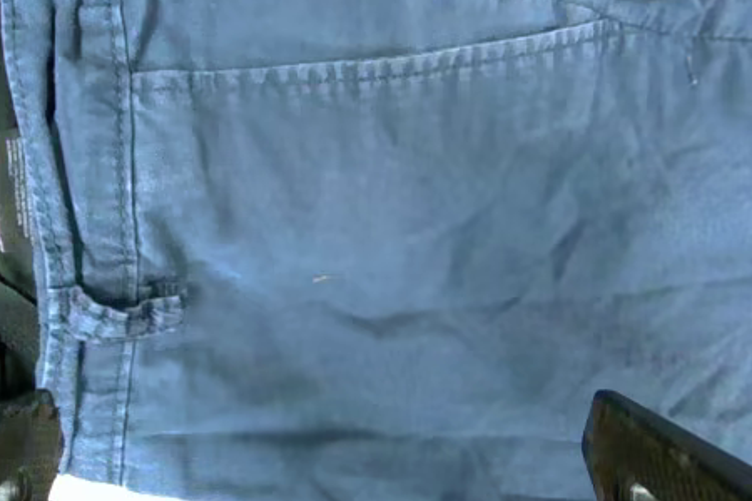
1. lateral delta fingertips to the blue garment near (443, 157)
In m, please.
right: 0.048
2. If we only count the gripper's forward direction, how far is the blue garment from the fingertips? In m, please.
0.142
